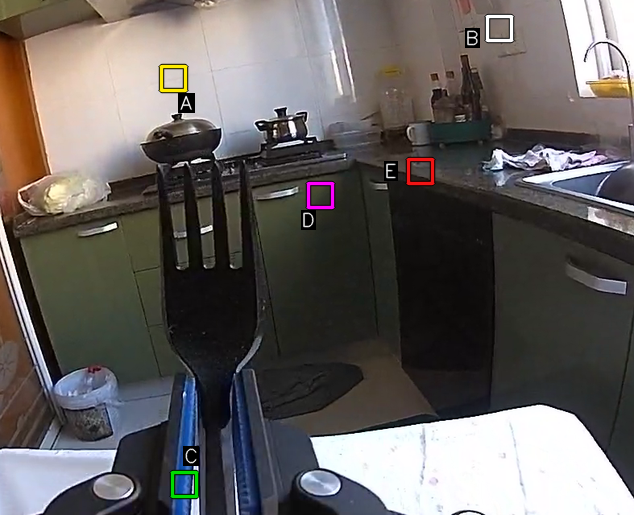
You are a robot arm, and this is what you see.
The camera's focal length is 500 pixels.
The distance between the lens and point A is 2.07 meters.
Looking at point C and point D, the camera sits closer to point C.
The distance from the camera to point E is 1.29 meters.
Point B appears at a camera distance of 1.54 meters.
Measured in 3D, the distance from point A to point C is 2.24 meters.
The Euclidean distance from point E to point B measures 0.74 meters.
